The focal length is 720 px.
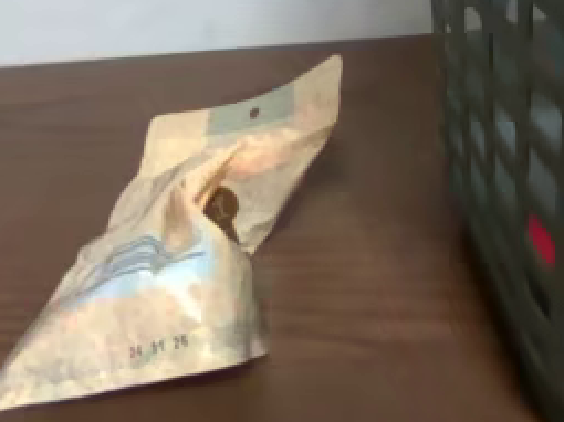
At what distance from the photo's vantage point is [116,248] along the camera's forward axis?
0.340 metres

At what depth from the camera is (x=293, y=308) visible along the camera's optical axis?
360 mm

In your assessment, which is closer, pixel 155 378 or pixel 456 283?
pixel 155 378

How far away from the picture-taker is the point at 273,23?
614 millimetres

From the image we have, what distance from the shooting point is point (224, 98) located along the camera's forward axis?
0.551 m

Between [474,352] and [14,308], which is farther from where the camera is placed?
[14,308]

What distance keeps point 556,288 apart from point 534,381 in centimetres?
7.3

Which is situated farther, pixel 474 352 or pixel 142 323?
pixel 474 352

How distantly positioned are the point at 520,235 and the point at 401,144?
218mm

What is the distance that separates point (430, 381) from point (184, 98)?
0.319m

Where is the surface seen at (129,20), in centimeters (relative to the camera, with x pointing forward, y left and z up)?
(60.9, 13.3, 16.5)

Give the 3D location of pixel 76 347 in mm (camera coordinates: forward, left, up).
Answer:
(309, 89, -59)

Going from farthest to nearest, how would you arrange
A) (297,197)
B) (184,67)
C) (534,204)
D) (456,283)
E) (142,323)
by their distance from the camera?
1. (184,67)
2. (297,197)
3. (456,283)
4. (142,323)
5. (534,204)

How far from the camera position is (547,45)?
0.203m

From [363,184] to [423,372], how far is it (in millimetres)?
150

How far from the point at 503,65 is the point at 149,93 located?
0.374m

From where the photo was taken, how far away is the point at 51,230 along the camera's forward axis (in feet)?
1.395

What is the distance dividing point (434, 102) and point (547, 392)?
0.282 meters

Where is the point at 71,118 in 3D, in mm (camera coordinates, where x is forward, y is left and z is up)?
(543, 163, 72)

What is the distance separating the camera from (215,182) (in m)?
0.370

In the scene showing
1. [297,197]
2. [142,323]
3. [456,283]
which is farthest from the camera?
[297,197]

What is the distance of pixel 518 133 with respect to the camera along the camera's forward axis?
0.242 m

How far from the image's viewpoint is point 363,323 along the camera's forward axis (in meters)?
0.347
